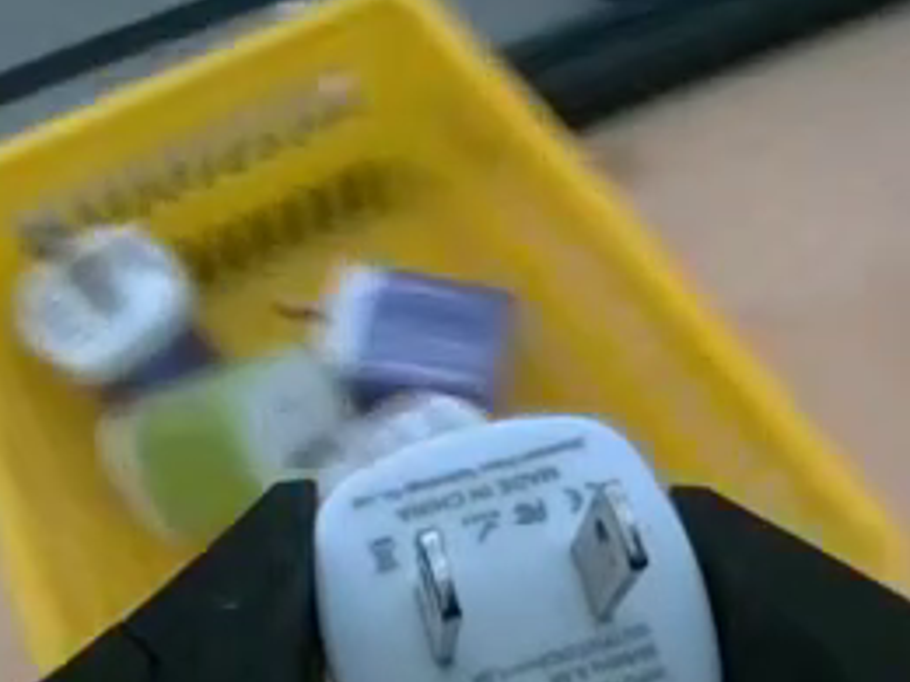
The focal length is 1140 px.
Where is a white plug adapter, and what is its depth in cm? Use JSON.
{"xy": [505, 603], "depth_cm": 8.5}
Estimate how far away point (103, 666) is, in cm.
6.9
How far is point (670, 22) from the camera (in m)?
0.275
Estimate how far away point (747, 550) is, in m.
0.089
